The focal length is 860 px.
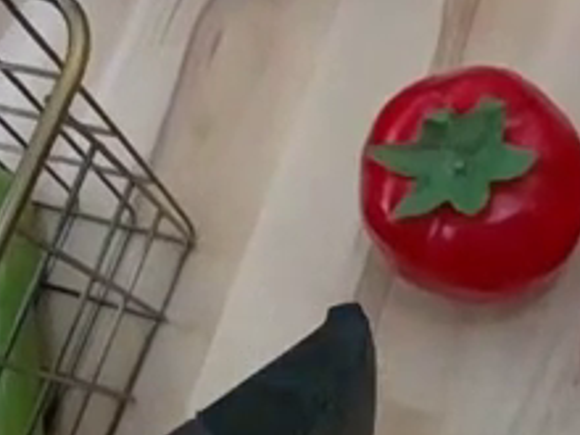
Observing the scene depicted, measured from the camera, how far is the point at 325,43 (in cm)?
33.0

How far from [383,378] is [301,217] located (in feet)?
0.215

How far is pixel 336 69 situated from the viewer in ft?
1.062

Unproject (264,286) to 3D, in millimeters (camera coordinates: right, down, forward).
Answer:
(-7, 24, 303)

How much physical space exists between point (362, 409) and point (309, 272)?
20.3 cm

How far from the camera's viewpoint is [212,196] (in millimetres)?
323

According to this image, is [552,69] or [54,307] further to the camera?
[54,307]

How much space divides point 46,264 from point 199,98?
0.082 meters

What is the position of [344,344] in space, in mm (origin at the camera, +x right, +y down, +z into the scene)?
(6, 14, 94)

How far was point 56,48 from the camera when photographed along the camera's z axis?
0.376m

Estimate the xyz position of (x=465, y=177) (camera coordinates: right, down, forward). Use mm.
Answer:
(46, -10, 222)

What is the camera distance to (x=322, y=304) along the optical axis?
29.4 centimetres

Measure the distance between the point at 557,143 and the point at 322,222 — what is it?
10.1cm

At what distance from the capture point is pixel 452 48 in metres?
0.310

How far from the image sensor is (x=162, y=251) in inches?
12.70

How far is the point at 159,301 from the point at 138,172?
0.052 meters

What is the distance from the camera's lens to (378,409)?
10.80 inches

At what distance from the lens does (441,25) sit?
31.5cm

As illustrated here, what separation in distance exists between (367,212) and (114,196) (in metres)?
0.128
